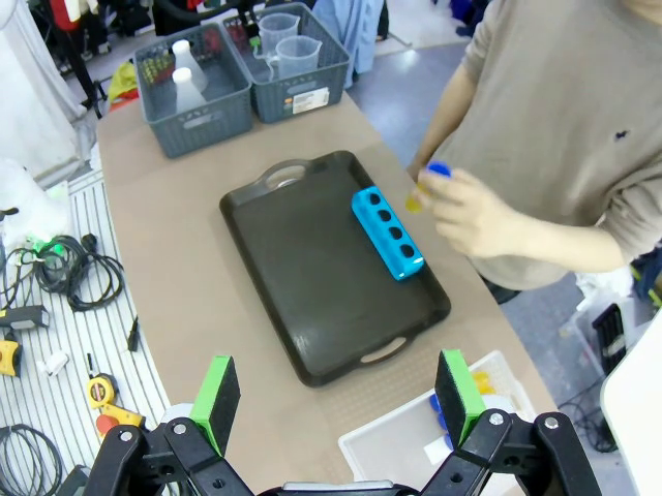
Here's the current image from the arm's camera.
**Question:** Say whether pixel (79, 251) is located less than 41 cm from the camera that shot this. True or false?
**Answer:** False

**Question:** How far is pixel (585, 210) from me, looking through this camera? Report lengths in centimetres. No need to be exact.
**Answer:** 49 cm

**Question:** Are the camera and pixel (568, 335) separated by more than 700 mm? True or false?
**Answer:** True

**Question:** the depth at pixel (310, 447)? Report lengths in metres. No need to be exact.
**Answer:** 0.54 m

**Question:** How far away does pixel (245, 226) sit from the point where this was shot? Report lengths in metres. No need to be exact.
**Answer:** 0.68 m

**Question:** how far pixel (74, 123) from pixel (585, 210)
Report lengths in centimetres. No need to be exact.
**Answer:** 256 cm

